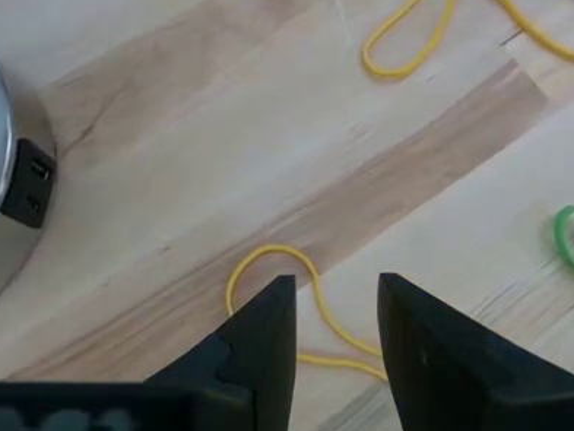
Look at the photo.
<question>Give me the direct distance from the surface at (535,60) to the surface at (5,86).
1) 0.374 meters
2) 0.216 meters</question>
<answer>2</answer>
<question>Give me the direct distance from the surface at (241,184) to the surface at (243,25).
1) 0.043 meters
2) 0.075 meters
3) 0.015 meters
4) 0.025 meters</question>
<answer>2</answer>
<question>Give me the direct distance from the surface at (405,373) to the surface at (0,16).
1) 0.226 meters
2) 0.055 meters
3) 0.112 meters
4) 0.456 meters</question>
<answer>1</answer>
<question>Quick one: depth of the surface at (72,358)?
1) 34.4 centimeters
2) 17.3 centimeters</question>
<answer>2</answer>
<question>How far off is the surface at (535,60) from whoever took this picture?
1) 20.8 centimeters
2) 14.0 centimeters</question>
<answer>1</answer>
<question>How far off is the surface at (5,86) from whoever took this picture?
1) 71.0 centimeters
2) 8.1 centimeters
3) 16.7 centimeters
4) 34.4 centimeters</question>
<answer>3</answer>
